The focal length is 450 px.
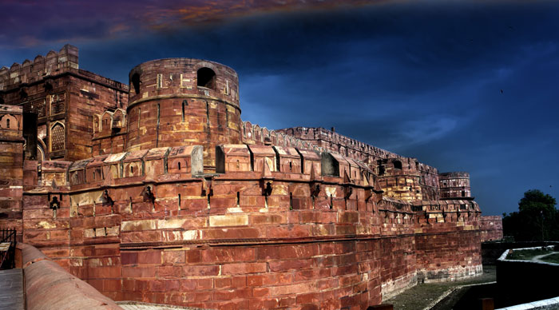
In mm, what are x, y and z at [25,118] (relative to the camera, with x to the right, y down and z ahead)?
(-8781, -1258, 15664)

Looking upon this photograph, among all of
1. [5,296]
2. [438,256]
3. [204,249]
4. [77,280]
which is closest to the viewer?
[77,280]

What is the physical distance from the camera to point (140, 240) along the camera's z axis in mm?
10141

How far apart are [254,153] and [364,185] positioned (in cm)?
364

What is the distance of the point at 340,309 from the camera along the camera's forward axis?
11.0 metres

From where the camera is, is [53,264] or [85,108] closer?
[53,264]

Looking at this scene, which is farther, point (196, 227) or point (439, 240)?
point (439, 240)

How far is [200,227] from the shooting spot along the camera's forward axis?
994cm

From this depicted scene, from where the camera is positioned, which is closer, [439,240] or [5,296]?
[5,296]

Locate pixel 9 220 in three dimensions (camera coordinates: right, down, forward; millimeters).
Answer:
(-6764, 1633, 11352)

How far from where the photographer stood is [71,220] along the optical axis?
11.5 meters

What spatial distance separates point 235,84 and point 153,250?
24.8ft

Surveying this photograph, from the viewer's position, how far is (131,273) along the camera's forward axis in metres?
10.2

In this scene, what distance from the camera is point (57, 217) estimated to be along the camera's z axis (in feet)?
37.7

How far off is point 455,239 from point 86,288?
89.2 ft

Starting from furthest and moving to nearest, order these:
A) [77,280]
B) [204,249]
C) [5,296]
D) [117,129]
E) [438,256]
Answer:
[438,256] > [117,129] > [204,249] > [5,296] > [77,280]

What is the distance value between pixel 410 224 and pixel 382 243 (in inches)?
256

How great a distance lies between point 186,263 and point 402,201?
17908 mm

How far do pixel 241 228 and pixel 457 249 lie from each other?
21765 millimetres

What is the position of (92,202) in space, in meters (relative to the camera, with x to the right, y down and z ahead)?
(-4.54, 1.15, 10.98)

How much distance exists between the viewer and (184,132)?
14438mm

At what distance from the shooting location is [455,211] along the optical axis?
92.3ft

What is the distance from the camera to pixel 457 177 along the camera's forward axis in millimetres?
51406
